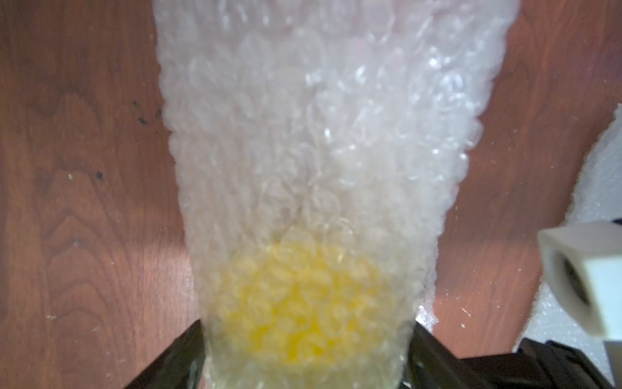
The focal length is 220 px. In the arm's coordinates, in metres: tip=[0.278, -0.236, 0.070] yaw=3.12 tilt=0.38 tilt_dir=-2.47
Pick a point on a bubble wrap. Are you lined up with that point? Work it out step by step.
Bubble wrap: at (547, 316)
Where the gripper would land: (284, 259)
Gap right in the image ≈ 0.295 m
Gap up in the image ≈ -0.108 m
Image right, in the arm's axes = (cos(yaw), sin(yaw)) = (cos(3.12), sin(3.12)) = (-1.000, 0.022)
Image up, in the arm's axes = (-sin(yaw), cos(yaw)) = (-0.022, -1.000)
Move = gap right × image right + gap up × image up = 0.295 × (-1.000, 0.022) + (-0.108) × (-0.022, -1.000) = (-0.293, 0.114) m
Goal = tip + move = (0.278, -0.236) + (-0.293, 0.114) = (-0.015, -0.122) m
Distance to move = √((-0.293)² + 0.114²) = 0.314 m
Lined up (within 0.02 m)? 0.314 ≥ 0.02, so no
